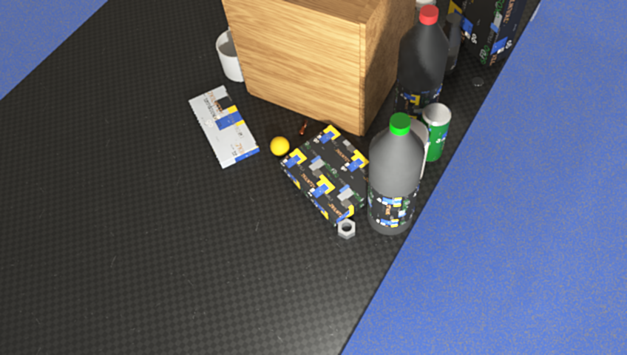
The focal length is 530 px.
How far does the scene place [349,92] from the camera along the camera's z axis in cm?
102.2

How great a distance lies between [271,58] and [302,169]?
0.230 metres

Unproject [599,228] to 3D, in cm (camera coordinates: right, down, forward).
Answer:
(100.9, 18.2, 186.4)

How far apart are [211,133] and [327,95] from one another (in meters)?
0.268

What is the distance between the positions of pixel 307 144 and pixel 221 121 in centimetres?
20.6

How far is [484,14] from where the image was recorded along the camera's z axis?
111.3 centimetres

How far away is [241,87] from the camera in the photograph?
1224 mm

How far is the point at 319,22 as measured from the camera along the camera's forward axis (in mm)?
899

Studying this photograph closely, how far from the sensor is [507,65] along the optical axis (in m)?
2.260

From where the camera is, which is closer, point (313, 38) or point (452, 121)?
point (313, 38)

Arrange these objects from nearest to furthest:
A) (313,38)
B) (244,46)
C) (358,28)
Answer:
(358,28) → (313,38) → (244,46)

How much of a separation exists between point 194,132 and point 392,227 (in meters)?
0.491

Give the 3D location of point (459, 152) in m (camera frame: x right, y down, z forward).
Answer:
(0.571, -0.097, 2.062)

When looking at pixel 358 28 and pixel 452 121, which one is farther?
pixel 452 121

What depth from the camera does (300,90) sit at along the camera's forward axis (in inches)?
43.25

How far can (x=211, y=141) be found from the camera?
1.128 metres

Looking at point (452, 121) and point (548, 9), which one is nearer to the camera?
point (452, 121)

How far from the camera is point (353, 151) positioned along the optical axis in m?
1.077

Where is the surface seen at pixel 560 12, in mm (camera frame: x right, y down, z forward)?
(1120, -748, 2389)

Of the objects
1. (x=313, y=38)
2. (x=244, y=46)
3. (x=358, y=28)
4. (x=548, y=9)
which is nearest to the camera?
(x=358, y=28)

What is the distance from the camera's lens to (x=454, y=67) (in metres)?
1.192

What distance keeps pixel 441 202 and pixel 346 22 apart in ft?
4.015

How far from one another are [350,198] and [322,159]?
10.7cm
